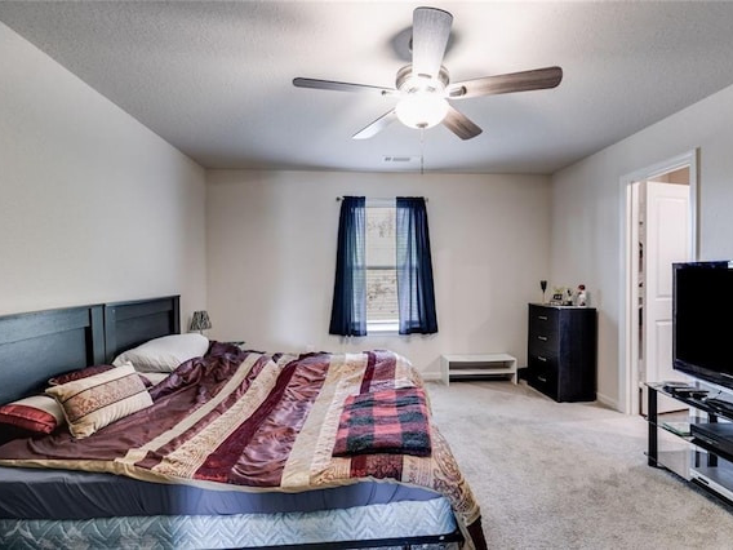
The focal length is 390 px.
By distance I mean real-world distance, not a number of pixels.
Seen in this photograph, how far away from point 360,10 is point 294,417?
2.11 meters

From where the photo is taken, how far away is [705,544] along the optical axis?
187 cm

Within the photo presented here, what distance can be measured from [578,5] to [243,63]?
181 cm

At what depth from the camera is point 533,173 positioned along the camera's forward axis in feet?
16.2

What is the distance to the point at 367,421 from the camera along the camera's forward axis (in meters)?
1.97

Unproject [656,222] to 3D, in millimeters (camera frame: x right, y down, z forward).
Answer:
(2721, -490, 3571)

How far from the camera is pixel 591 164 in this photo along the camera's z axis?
13.5 feet

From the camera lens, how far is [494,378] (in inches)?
190

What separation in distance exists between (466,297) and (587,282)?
1.38m

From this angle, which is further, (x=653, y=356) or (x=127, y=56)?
(x=653, y=356)

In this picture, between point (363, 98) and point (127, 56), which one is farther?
point (363, 98)

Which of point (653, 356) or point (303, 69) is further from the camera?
point (653, 356)

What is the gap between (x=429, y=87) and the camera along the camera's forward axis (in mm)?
1977

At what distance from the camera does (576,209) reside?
4.42 meters

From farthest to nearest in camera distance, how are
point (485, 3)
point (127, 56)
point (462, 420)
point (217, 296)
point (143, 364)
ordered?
point (217, 296)
point (462, 420)
point (143, 364)
point (127, 56)
point (485, 3)

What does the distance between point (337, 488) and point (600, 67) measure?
2.72 metres

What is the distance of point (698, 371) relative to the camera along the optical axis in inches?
98.2

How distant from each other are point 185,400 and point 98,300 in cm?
98

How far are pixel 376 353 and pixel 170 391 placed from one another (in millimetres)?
1579

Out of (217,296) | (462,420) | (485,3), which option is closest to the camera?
(485,3)

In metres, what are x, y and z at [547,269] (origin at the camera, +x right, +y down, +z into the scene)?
(2.37, -0.08, 5.01)

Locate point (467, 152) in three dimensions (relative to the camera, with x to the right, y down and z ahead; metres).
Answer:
(1.07, -1.28, 4.05)

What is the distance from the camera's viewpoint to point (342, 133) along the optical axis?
11.4 feet
